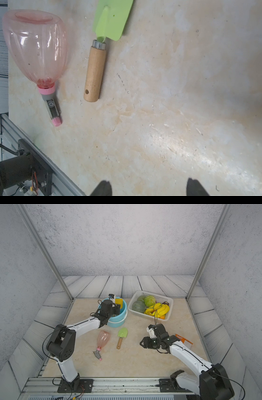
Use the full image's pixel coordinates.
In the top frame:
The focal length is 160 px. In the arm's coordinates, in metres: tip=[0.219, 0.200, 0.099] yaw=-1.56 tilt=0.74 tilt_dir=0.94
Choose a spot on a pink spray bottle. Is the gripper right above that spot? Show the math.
Pink spray bottle: at (36, 46)
Where the gripper would land: (199, 141)
Error right in the picture ~ -0.227 m
Error up in the picture ~ 0.108 m
Picture right, in the arm's axes = (cos(yaw), sin(yaw)) = (cos(-1.56), sin(-1.56)) = (0.011, -1.000)
Picture up, in the arm's axes = (-sin(yaw), cos(yaw)) = (1.000, 0.011)
Move = error right * picture right + error up * picture up = -0.227 * (0.011, -1.000) + 0.108 * (1.000, 0.011) = (0.106, 0.228) m
Target = tip + move = (0.219, 0.200) + (0.106, 0.228) = (0.325, 0.428) m
Length of the move = sqrt(0.106**2 + 0.228**2) = 0.251 m
Lined up (within 0.02 m)? 0.251 >= 0.02, so no
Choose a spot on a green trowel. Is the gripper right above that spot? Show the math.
Green trowel: at (117, 4)
Where the gripper would land: (199, 141)
Error right in the picture ~ -0.106 m
Error up in the picture ~ 0.153 m
Picture right, in the arm's axes = (cos(yaw), sin(yaw)) = (cos(-1.56), sin(-1.56)) = (0.011, -1.000)
Picture up, in the arm's axes = (-sin(yaw), cos(yaw)) = (1.000, 0.011)
Move = error right * picture right + error up * picture up = -0.106 * (0.011, -1.000) + 0.153 * (1.000, 0.011) = (0.152, 0.108) m
Target = tip + move = (0.219, 0.200) + (0.152, 0.108) = (0.371, 0.308) m
Length of the move = sqrt(0.152**2 + 0.108**2) = 0.186 m
Lined up (within 0.02 m)? 0.186 >= 0.02, so no
